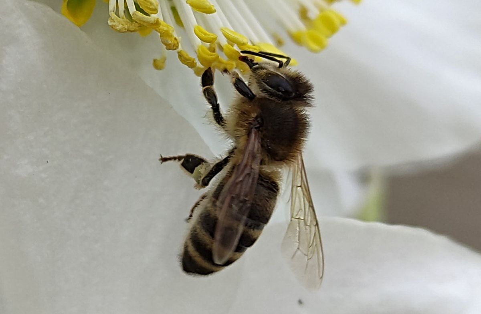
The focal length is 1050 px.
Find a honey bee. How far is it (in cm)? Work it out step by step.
Pixel: (255, 172)
Endpoints: (238, 258), (269, 52)
Apparent size = sqrt((269 - 238)^2 + (258 - 52)^2) = 208 px
Actual size: about 1.1 cm
Depth = focal length * actual size / apparent size = 1050 * 1.1 / 208 = 5.6 cm
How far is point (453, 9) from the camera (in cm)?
7.4
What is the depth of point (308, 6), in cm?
7.0
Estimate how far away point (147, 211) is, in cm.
5.7
